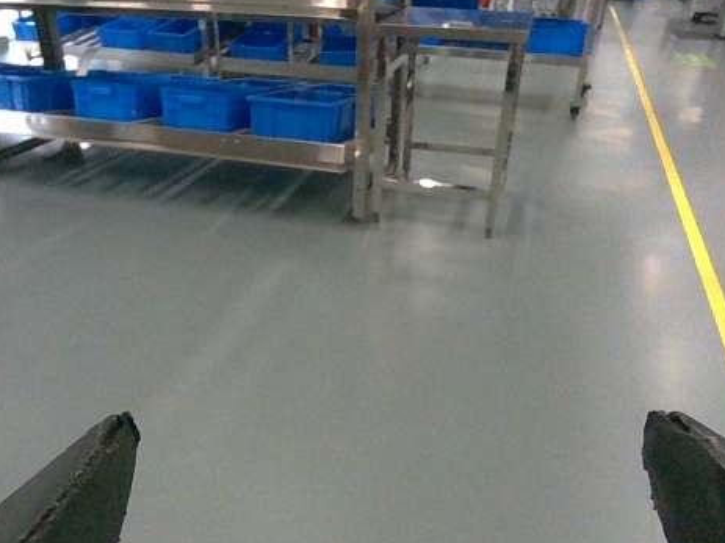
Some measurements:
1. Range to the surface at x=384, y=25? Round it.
228 cm
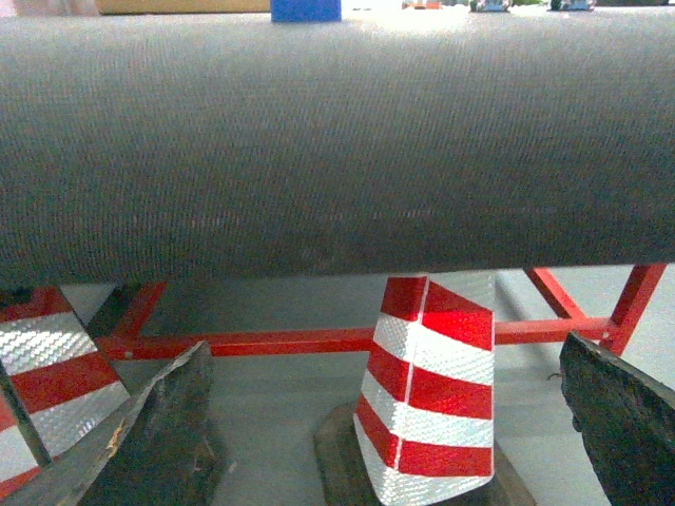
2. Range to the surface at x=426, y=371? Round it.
59 cm
